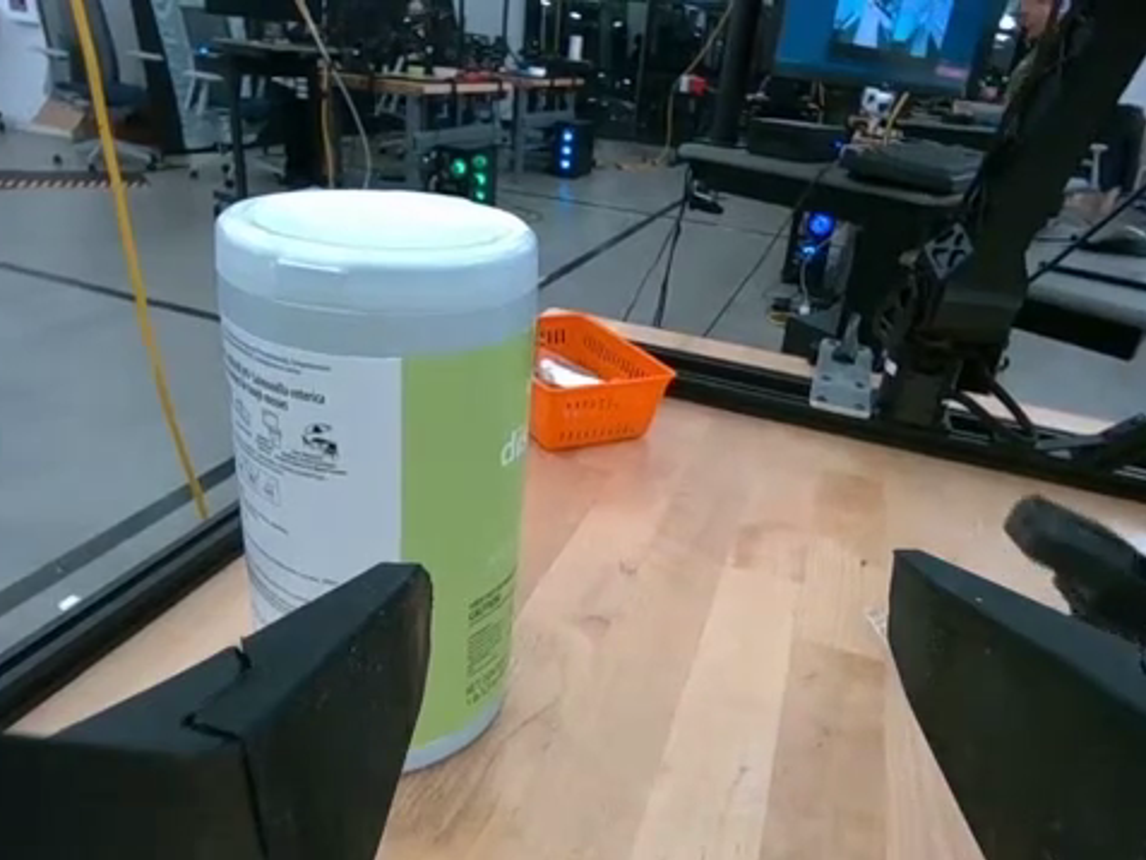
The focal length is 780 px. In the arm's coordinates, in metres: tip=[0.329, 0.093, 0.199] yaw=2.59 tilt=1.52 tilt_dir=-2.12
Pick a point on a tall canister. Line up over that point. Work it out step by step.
Tall canister: at (378, 279)
Spot straight below the gripper: below the image
Offset right in the image: about -0.072 m
Offset up in the image: about 0.131 m
Image right, in the arm's axes = (cos(yaw), sin(yaw)) = (cos(2.59), sin(2.59)) = (-0.852, 0.524)
Image up, in the arm's axes = (-sin(yaw), cos(yaw)) = (-0.524, -0.852)
Move = offset right * image right + offset up * image up = -0.072 * (-0.852, 0.524) + 0.131 * (-0.524, -0.852) = (-0.007, -0.149) m
Goal = tip + move = (0.329, 0.093) + (-0.007, -0.149) = (0.322, -0.056) m
Distance to move = sqrt((-0.007)^2 + (-0.149)^2) = 0.149 m
Already lined up (within 0.02 m)? 0.149 >= 0.02, so no
